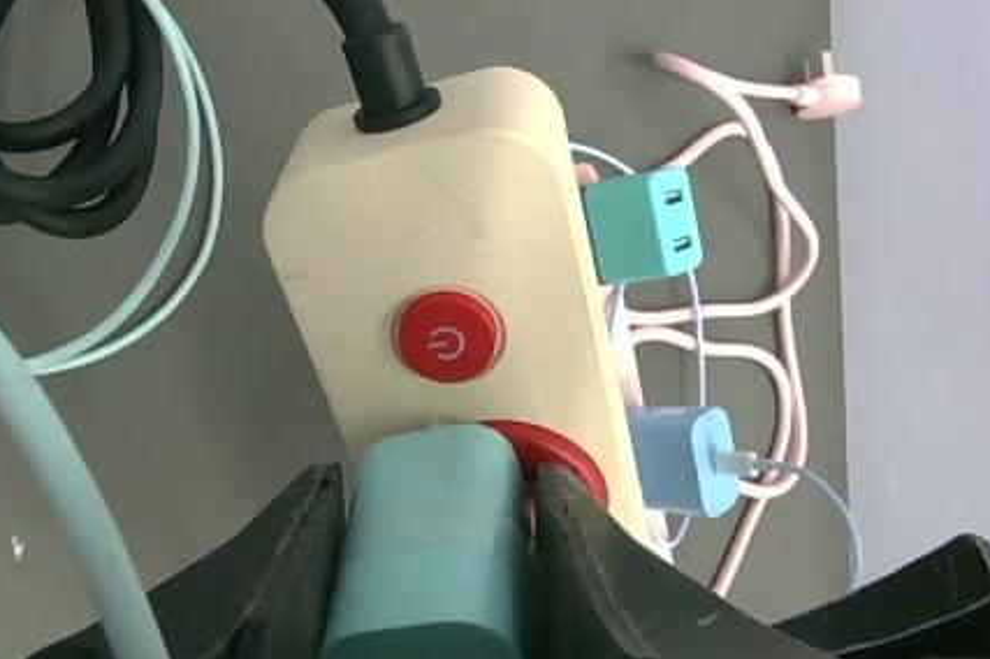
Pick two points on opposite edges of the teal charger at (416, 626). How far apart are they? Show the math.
Real size ≈ 2.5 cm
Edges: (326, 637), (522, 615)
Size in pixels = √((522 - 326)² + (637 - 615)²) = 197 px
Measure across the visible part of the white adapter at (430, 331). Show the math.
Real size ≈ 4.4 cm
Edges: (311, 356), (597, 297)
Size in pixels = √((597 - 311)² + (356 - 297)²) = 292 px
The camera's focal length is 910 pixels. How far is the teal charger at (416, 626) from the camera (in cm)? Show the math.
Depth = focal length × real size / size in pixels = 910 × 2.5 / 197 = 11.5 cm
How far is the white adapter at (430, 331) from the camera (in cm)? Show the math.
Depth = focal length × real size / size in pixels = 910 × 4.4 / 292 = 13.7 cm
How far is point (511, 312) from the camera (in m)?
0.133
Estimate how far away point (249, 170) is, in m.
0.307
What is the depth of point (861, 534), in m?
0.638
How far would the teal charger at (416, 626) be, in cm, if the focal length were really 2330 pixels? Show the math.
Depth = focal length × real size / size in pixels = 2330 × 2.5 / 197 = 29.6 cm
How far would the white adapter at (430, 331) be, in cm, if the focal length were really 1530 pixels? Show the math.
Depth = focal length × real size / size in pixels = 1530 × 4.4 / 292 = 23.1 cm
